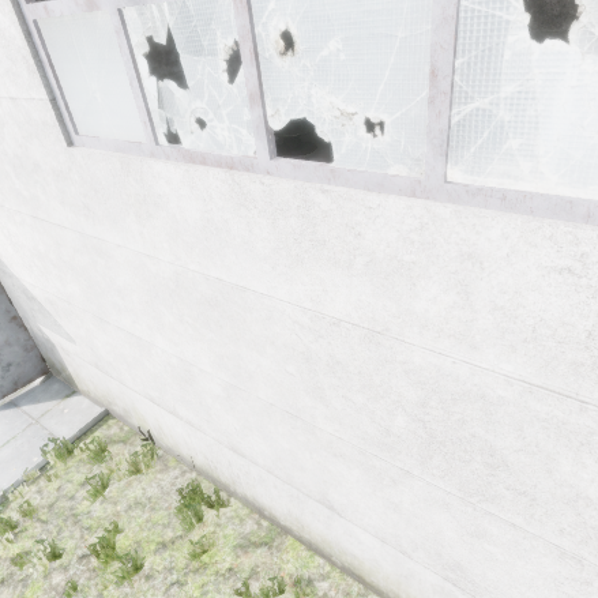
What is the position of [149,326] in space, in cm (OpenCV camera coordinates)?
(-167, 29, 492)

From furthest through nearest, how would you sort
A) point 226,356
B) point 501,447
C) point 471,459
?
point 226,356
point 471,459
point 501,447

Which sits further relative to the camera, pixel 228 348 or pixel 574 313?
pixel 228 348

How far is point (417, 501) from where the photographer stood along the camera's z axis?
12.1 ft

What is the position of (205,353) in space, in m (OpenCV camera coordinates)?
(-0.95, 0.53, 4.48)

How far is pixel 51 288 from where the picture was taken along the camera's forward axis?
615cm

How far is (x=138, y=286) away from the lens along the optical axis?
4.54 metres

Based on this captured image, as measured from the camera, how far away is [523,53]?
47.8 feet

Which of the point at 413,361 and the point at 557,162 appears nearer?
the point at 413,361

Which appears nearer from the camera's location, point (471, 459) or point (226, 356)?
point (471, 459)

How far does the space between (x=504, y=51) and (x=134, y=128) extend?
13213mm

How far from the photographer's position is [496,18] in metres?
14.4

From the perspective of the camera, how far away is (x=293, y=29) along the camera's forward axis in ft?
61.7

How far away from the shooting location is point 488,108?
53.0ft

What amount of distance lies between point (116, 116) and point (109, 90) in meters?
0.77

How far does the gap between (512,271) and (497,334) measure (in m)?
0.41

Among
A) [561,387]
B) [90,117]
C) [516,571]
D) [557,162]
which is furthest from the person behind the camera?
[90,117]

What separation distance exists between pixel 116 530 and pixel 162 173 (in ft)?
16.6

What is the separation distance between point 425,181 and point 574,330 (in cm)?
101

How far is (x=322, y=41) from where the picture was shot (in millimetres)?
18389

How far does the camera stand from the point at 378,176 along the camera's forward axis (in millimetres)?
2302

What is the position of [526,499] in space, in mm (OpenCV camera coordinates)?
(1485, 1292, 2928)

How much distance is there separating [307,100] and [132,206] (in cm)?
1894
